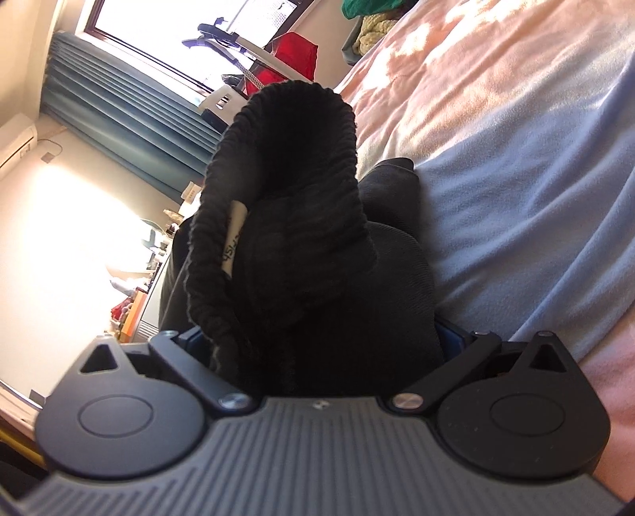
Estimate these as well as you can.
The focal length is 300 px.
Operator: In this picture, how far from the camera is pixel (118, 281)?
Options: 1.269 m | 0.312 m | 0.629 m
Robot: 1.269 m
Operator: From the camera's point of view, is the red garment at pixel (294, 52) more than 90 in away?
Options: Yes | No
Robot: No
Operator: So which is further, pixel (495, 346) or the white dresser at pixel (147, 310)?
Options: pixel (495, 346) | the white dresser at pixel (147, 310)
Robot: the white dresser at pixel (147, 310)
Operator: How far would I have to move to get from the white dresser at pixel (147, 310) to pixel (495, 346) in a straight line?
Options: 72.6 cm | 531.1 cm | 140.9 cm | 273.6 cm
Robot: 140.9 cm
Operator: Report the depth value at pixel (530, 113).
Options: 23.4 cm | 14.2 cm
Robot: 14.2 cm
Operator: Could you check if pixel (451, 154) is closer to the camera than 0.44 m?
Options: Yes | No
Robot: Yes
